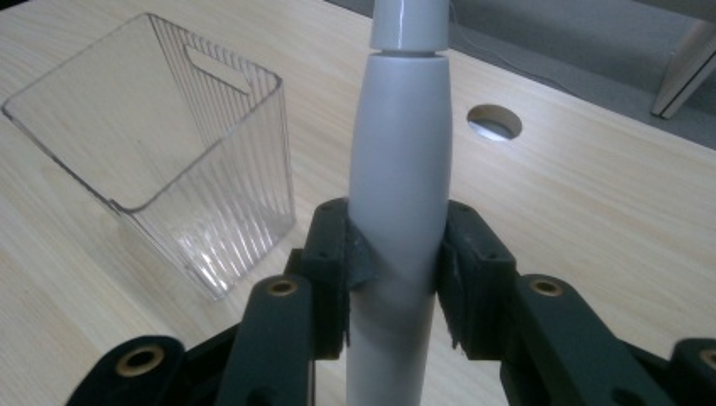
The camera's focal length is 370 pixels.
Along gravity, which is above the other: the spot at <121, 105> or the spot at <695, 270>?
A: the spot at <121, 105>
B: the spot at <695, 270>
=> A
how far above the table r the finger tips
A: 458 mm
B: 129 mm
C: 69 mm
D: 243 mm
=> B
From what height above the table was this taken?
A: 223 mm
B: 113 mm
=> A
